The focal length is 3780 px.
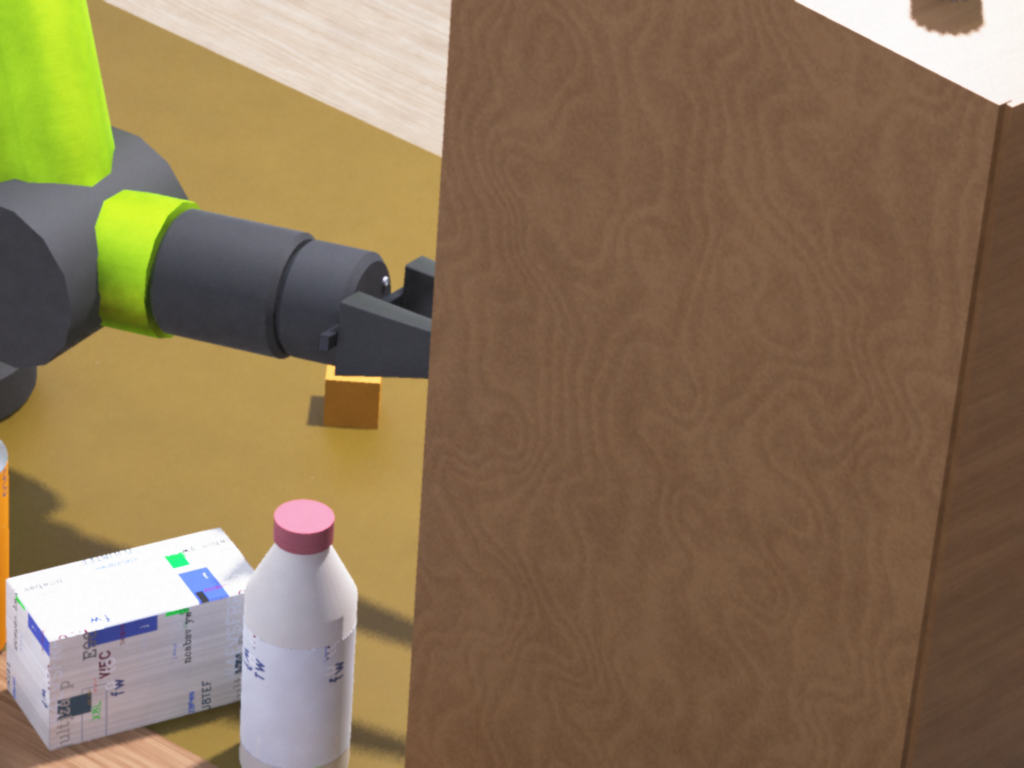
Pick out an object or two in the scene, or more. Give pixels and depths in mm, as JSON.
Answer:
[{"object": "bottle", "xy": [298, 647], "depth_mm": 1889}, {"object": "box", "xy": [127, 638], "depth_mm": 1938}]

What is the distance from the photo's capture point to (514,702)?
1.789m

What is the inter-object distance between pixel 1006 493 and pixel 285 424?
760 millimetres

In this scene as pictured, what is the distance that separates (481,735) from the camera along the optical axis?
1.819 metres

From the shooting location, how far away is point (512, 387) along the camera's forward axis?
5.611ft

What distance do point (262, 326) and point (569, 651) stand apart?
0.322 metres

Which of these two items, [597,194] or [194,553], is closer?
[597,194]

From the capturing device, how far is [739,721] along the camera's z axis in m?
1.666

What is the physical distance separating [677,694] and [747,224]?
9.77 inches

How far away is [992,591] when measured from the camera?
157.7 centimetres

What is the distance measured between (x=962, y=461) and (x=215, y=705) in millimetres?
599

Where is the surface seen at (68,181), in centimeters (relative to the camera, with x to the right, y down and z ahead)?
(-23.6, -10.8, 201.3)

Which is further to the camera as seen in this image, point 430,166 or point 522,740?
point 430,166

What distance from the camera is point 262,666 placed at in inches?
74.92

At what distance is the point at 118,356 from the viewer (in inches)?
89.85

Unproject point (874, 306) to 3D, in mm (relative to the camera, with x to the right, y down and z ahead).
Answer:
(145, -31, 1514)

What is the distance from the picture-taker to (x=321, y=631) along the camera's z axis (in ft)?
6.192

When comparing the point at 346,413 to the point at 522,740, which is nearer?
the point at 522,740
